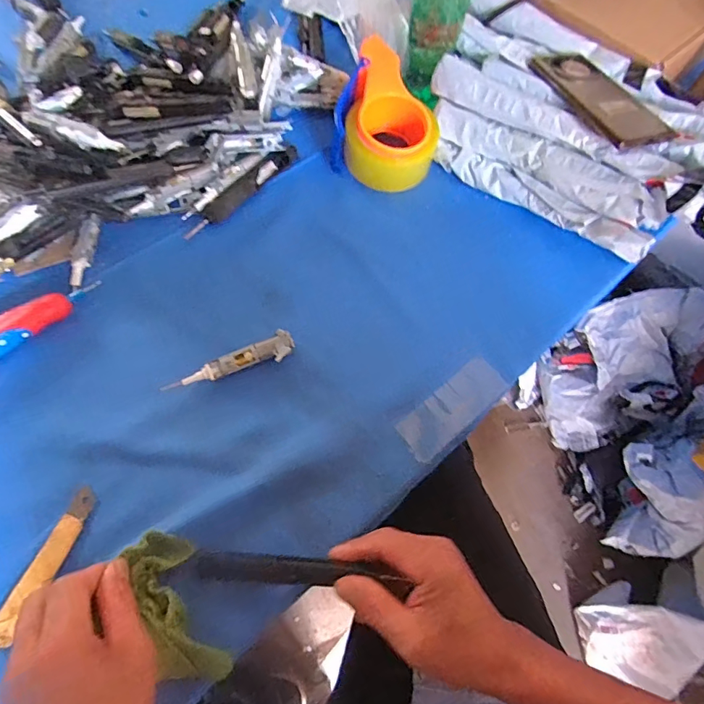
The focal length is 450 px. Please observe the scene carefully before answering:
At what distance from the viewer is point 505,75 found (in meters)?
0.509

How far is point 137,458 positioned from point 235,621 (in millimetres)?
157

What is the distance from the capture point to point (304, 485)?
1.256 feet

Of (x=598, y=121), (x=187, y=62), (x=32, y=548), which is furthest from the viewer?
(x=187, y=62)

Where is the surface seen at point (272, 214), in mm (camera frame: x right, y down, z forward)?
(-86, -150, 494)

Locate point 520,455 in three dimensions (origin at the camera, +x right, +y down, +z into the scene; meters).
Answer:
(0.385, 0.238, 1.036)

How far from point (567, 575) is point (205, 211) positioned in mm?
972

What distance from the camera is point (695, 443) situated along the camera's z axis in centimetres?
87.4

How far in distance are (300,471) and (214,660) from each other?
0.144 m

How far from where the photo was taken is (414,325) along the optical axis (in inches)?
17.88

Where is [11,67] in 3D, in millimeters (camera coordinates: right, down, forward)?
(-433, -362, 577)

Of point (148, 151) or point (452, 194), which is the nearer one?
point (148, 151)

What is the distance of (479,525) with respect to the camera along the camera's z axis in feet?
1.801

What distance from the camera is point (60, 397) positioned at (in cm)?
41.1

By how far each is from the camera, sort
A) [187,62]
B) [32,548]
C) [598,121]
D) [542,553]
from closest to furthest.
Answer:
[32,548], [598,121], [187,62], [542,553]

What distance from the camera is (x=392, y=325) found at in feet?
1.488

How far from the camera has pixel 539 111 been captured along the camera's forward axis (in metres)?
0.478

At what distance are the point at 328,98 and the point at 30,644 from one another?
58.6 cm

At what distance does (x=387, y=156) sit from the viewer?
49.6 cm

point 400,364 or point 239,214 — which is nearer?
point 400,364

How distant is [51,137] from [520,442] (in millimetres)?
1001

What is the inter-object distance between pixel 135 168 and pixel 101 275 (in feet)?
0.374

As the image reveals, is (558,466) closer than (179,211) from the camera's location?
No
